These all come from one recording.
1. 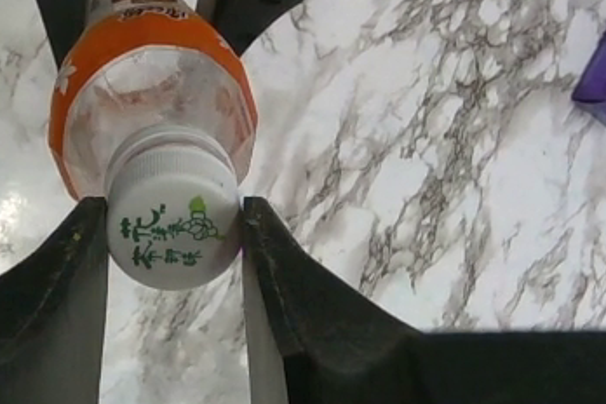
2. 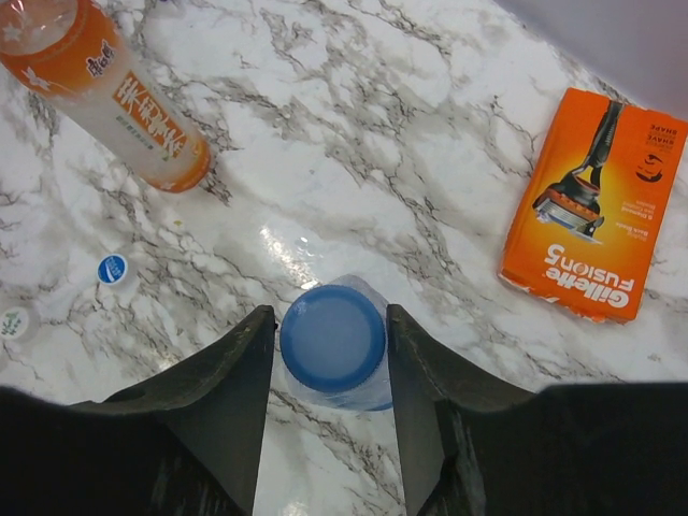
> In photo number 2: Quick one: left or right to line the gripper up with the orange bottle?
left
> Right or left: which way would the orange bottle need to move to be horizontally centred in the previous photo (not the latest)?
right
